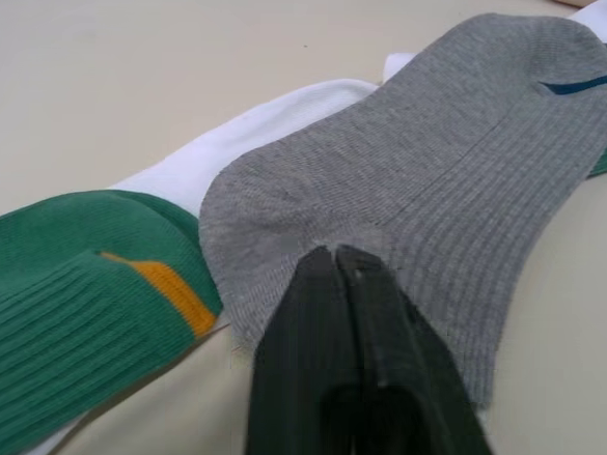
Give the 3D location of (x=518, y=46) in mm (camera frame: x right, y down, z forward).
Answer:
(89, -75, 167)

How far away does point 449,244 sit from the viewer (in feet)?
0.37

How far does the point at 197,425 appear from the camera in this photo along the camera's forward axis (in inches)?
4.05

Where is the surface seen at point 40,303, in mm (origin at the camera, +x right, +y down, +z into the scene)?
(-64, 18, 98)

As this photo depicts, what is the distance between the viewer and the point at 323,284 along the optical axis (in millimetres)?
73

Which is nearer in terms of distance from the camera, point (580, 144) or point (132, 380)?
point (132, 380)

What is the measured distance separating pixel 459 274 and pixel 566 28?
5.36 inches

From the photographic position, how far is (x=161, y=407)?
0.345 ft

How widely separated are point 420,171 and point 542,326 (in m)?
0.06

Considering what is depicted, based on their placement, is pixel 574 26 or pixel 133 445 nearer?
pixel 133 445

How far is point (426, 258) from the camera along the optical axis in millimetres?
110

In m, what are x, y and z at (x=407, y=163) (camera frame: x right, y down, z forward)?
(0.033, -0.021, 0.131)

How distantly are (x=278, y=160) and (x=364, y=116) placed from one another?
1.48 inches

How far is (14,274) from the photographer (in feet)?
0.39

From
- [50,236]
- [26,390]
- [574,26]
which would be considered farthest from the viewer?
[574,26]

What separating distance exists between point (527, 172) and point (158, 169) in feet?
0.44

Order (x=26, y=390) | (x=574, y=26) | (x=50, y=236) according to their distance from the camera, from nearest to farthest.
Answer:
(x=26, y=390) → (x=50, y=236) → (x=574, y=26)

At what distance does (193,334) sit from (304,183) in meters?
0.05

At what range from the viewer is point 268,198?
11.7cm

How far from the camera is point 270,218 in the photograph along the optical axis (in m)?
0.11

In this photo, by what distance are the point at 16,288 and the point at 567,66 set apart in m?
0.22

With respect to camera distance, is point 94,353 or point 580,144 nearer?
point 94,353

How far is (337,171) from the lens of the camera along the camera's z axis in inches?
4.99
